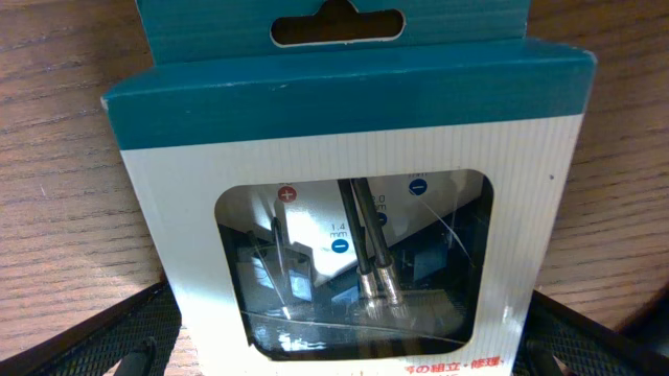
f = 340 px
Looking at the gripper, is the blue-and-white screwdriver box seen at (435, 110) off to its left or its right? right
